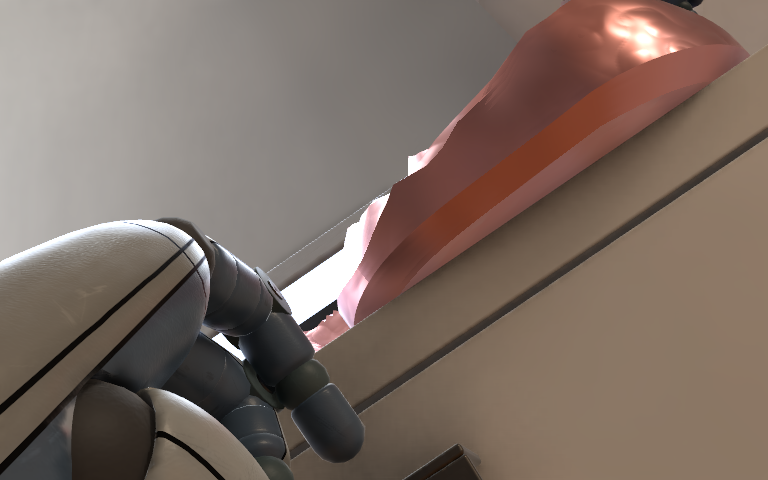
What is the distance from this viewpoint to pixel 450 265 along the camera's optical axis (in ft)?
0.68

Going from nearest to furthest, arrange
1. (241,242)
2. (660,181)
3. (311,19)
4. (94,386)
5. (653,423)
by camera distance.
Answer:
(94,386) < (653,423) < (660,181) < (241,242) < (311,19)

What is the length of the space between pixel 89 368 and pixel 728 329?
6.24 inches

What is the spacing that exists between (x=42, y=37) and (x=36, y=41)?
0.038 ft

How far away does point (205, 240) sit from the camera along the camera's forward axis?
0.442ft

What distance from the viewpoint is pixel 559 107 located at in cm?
18.7

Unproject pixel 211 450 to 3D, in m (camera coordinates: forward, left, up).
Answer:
(0.082, 0.021, -0.026)

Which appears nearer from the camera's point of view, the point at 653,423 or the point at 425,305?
the point at 653,423

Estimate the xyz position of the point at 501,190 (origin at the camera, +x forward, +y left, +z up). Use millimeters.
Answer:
(193, -34, 14)

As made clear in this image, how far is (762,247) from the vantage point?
18.1 cm

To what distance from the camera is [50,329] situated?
3.08 inches

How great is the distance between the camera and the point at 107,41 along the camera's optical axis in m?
1.02

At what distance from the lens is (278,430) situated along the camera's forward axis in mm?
155

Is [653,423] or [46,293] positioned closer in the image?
[46,293]

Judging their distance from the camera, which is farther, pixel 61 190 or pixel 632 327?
pixel 61 190

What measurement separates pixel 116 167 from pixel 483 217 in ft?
2.69

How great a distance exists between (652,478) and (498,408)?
0.04m

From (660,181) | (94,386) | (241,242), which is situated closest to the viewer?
(94,386)

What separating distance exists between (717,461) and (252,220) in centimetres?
69.2

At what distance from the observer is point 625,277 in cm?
18.9

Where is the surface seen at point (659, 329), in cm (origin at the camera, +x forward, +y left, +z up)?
(18.1, -7.5, -2.4)

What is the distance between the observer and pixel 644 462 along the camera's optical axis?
169 mm
